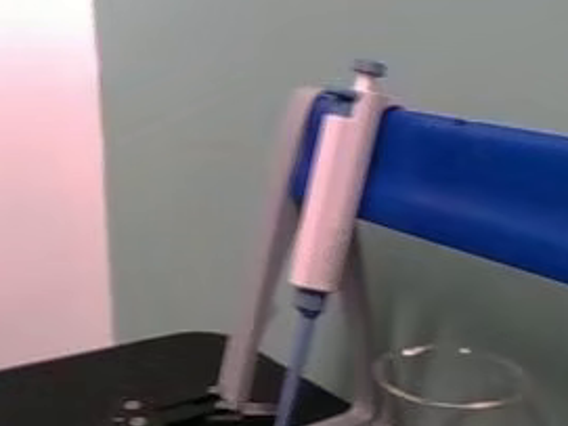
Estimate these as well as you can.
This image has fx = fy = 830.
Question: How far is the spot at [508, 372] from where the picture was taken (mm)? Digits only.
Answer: 497

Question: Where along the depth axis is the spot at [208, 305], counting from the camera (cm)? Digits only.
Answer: 90.4

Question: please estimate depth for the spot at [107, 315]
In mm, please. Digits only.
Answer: 1134

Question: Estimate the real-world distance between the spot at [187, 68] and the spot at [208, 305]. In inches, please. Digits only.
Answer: 9.8

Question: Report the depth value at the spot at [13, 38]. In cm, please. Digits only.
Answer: 100.4

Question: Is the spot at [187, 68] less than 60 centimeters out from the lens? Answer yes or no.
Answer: No

